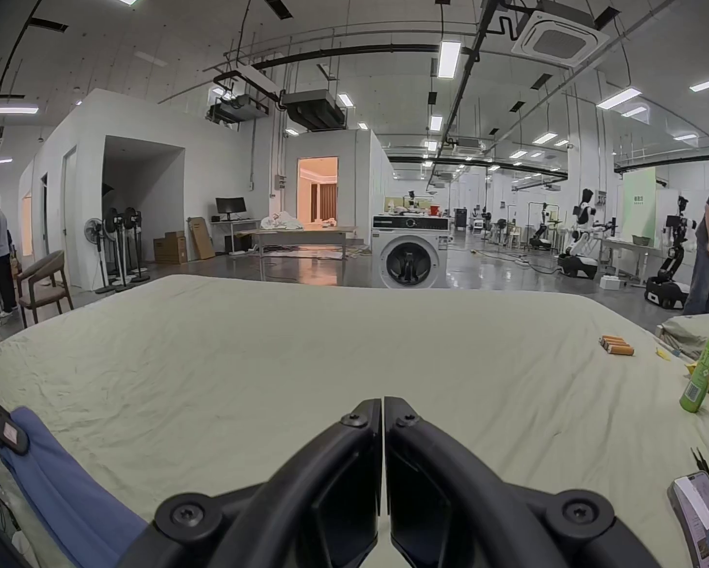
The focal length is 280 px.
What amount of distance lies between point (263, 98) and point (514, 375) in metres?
7.531

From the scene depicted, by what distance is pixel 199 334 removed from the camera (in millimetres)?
640

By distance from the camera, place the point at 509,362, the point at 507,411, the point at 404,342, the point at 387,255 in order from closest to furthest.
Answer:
the point at 507,411, the point at 509,362, the point at 404,342, the point at 387,255

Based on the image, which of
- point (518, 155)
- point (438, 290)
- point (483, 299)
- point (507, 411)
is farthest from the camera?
point (518, 155)

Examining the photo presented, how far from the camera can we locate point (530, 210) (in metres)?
6.723

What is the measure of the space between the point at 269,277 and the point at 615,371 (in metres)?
3.817

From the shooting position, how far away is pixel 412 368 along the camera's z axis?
50.0 cm

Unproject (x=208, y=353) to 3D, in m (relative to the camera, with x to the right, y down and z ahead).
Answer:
(-0.326, 0.152, 0.551)

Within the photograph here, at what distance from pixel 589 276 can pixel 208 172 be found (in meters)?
7.853

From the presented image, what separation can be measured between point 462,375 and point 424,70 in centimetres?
864.9

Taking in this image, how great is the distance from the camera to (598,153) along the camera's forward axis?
4.422m

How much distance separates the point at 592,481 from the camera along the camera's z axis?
0.186 metres

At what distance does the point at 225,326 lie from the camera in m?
0.694

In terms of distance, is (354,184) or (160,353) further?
(354,184)

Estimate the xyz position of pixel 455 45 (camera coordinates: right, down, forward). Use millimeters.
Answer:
(1315, -3396, 2769)

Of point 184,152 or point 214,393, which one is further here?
point 184,152

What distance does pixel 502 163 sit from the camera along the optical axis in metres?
6.744

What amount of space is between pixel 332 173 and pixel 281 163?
1.420 metres

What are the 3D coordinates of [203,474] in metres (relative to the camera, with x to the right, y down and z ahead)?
(-0.193, 0.231, 0.257)

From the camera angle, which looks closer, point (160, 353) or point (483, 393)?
point (483, 393)

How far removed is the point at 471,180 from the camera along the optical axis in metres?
7.166

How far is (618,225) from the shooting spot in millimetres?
4200

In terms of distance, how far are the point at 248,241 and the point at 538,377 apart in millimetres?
6550
